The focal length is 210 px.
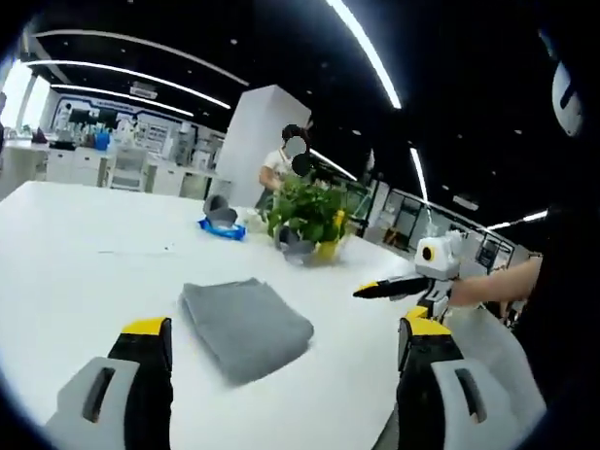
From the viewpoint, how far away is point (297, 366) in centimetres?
26.1

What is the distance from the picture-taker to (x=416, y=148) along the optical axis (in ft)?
12.030

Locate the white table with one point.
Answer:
(67,253)

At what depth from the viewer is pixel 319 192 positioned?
2.634 feet

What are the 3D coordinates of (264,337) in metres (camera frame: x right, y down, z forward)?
(-0.057, 0.188, 0.302)

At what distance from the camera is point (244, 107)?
3485 millimetres

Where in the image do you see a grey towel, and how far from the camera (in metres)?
(245,326), 0.313 metres

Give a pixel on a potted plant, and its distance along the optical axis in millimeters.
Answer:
[308, 216], 773 millimeters

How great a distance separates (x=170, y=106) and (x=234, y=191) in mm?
4486

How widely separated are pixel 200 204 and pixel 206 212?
367mm

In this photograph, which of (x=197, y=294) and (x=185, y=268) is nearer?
(x=197, y=294)

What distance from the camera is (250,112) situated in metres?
3.345

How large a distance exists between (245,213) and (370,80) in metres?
2.906

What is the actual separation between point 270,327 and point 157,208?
68.4 centimetres

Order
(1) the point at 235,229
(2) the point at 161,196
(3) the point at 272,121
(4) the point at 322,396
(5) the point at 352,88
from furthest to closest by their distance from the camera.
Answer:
(3) the point at 272,121
(5) the point at 352,88
(2) the point at 161,196
(1) the point at 235,229
(4) the point at 322,396

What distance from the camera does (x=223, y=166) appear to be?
3611mm

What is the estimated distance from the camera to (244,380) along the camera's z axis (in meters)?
0.203

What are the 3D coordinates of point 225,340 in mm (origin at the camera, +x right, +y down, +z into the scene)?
(-112, 176, 262)

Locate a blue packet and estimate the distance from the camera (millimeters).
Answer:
(223,229), 688 millimeters

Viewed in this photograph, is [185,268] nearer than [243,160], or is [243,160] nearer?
[185,268]

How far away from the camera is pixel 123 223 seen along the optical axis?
0.450m
